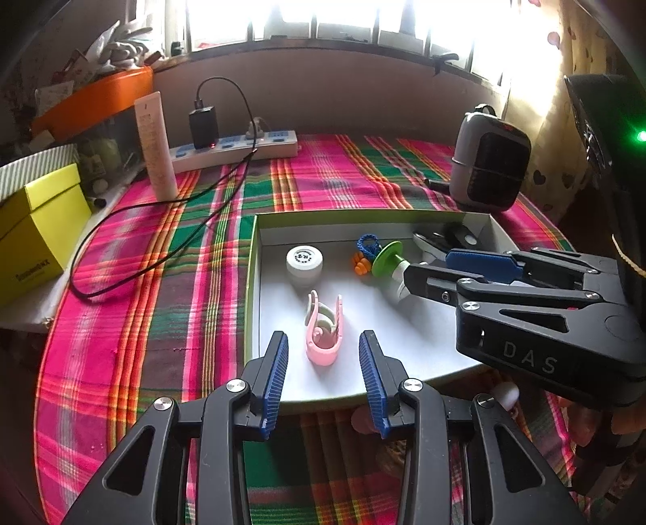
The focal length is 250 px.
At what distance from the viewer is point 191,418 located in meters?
0.063

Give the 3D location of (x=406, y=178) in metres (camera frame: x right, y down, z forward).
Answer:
(0.121, -0.140, 0.330)

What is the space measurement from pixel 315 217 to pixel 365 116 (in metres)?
0.442

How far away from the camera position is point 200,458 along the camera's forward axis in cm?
4.4

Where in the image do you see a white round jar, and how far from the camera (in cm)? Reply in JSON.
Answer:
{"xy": [305, 262], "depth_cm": 18.0}

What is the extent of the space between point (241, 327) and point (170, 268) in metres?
0.097

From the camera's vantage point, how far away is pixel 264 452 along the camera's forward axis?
111 mm

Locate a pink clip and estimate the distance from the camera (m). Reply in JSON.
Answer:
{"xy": [325, 331], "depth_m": 0.149}

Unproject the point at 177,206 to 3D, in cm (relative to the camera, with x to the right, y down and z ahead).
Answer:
(-18.0, -8.4, 26.1)

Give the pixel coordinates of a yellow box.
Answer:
(36, 230)

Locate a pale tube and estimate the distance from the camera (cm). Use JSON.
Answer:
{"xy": [156, 145], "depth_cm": 21.5}

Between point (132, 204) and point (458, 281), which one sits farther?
point (132, 204)

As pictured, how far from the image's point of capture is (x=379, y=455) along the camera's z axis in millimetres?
101

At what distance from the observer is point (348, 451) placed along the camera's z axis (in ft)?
0.373

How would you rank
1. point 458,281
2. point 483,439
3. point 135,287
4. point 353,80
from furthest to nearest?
point 353,80
point 135,287
point 458,281
point 483,439

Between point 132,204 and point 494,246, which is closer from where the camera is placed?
point 494,246

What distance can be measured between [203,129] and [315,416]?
40.6cm

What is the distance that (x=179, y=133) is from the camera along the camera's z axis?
0.429 m

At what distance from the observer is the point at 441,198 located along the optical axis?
29.3 cm

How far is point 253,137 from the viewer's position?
354 millimetres

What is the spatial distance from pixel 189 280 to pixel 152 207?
0.527ft

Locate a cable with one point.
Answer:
[162,226]
